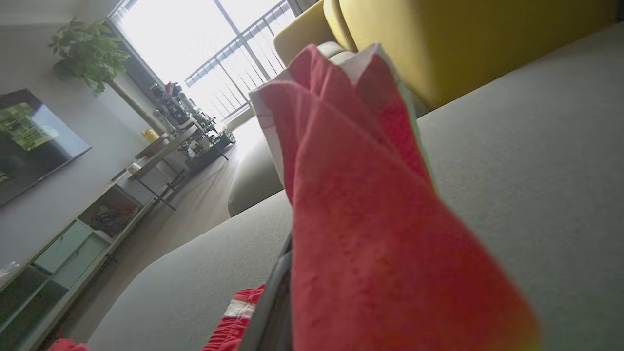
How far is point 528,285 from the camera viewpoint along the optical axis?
0.413ft

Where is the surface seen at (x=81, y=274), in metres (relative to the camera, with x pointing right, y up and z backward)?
(-1.698, -0.591, -1.701)

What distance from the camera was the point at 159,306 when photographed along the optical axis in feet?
1.107

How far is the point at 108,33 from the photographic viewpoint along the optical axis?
2.733 metres

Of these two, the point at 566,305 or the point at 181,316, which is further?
the point at 181,316

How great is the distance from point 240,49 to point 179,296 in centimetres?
395.5

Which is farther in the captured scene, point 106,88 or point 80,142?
point 106,88

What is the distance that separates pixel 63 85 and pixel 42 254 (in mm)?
2077

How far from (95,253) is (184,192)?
93.2 cm

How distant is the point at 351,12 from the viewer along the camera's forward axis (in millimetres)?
1002

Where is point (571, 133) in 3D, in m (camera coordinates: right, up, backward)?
(0.199, 0.047, -0.175)

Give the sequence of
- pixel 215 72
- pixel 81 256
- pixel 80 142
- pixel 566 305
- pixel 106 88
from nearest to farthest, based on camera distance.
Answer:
pixel 566 305, pixel 81 256, pixel 80 142, pixel 106 88, pixel 215 72

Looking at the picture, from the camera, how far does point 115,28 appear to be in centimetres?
315.1

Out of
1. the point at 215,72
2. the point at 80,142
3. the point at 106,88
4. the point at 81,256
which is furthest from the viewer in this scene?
the point at 215,72

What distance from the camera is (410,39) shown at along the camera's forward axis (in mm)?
484

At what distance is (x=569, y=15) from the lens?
349 millimetres

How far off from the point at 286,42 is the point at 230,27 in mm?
1457

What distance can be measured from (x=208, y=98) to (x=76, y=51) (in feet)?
5.330

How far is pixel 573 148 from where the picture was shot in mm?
165

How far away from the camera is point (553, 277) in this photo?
12.2 centimetres

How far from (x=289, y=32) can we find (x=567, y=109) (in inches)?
107.42

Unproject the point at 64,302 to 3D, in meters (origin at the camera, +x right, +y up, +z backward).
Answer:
(-1.676, -0.728, -1.539)

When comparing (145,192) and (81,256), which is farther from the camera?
(145,192)
